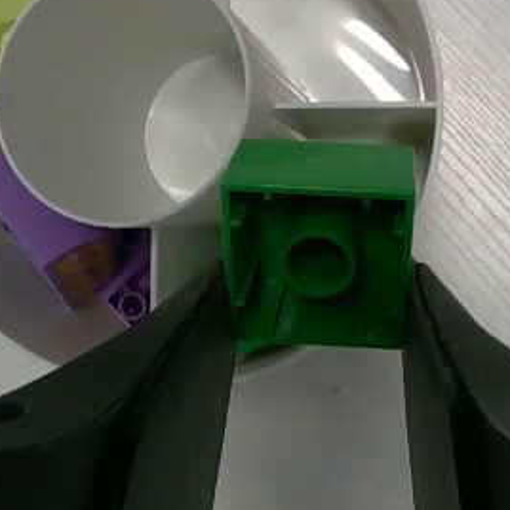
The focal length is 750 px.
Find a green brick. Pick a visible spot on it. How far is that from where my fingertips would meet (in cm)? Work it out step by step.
Where the fingertips would meet: pixel (320, 279), depth ≈ 14.9 cm
Green brick: pixel (316, 214), depth ≈ 13.0 cm
Ahead = object depth - fingertip depth = 13.0 - 14.9 = -1.9 cm
Right of the fingertips ≈ 0.0 cm
Down from the fingertips ≈ -1.3 cm
Total distance = √(ahead² + right² + down²) = √((-1.9)² + 0.0² + (-1.3)²) = 2.3 cm
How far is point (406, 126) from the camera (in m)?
0.193
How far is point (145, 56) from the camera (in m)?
0.224
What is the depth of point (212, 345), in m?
0.118
